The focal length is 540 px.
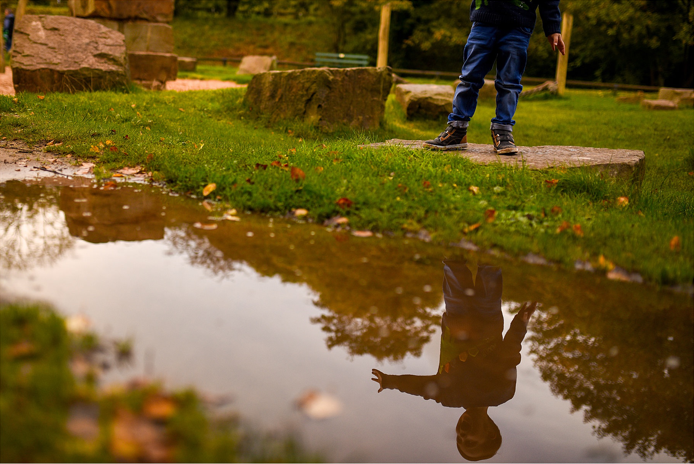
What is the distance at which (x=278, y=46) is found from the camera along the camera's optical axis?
27334 mm

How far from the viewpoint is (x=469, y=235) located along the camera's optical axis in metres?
2.96

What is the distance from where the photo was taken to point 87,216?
295 centimetres

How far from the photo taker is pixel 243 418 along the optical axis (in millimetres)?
1468

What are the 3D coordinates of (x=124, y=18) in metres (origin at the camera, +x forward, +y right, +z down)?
(11.68, -4.87, -4.66)

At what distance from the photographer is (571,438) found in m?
1.56

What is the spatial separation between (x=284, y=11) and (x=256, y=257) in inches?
1229

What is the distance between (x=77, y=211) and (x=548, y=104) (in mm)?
14754

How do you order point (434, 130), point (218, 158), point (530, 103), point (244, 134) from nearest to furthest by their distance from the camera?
point (218, 158)
point (244, 134)
point (434, 130)
point (530, 103)

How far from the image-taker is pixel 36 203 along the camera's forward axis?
3.10 meters

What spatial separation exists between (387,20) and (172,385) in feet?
59.7

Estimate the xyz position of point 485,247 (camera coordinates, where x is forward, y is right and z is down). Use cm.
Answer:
(284, 74, 8)

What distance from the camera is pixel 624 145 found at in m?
8.69

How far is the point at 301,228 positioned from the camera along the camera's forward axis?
3.02 meters

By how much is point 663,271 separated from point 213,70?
667 inches

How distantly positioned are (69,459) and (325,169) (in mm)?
2789

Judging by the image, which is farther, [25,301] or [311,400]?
[25,301]

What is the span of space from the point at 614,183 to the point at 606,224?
39.0 inches

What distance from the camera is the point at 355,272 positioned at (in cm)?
246

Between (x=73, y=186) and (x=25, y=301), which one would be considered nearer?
(x=25, y=301)

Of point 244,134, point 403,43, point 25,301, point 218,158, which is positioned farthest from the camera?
point 403,43

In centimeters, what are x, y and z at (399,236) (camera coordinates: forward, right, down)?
(298, 29, 2)

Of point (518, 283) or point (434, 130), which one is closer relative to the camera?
point (518, 283)
